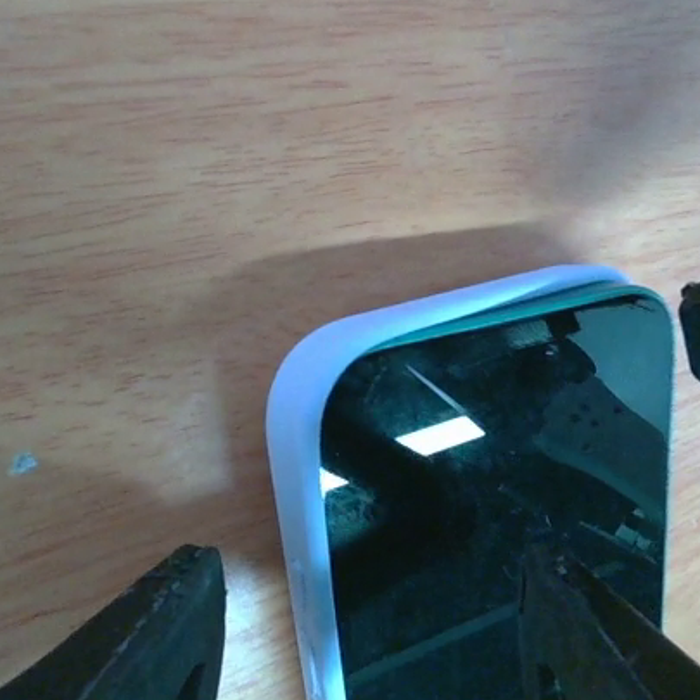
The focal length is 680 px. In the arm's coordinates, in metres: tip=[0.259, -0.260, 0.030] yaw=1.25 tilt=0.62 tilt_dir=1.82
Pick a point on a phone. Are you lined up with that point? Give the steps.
Phone: pixel (460, 427)
Where the gripper would land if lowered straight down: (352, 567)
Offset right in the picture ≈ 0.018 m
Offset up in the picture ≈ 0.020 m
Picture right, in the arm's axes = (cos(yaw), sin(yaw)) = (cos(1.25), sin(1.25)) = (0.315, 0.949)
Picture up, in the arm's axes = (-sin(yaw), cos(yaw)) = (-0.949, 0.315)
Move = offset right * picture right + offset up * picture up = 0.018 * (0.315, 0.949) + 0.020 * (-0.949, 0.315) = (-0.013, 0.023) m
New position = tip + move = (0.259, -0.260) + (-0.013, 0.023) = (0.246, -0.237) m
Distance to move = sqrt((-0.013)^2 + 0.023^2) = 0.026 m
Lined up (within 0.02 m)? 0.026 >= 0.02, so no
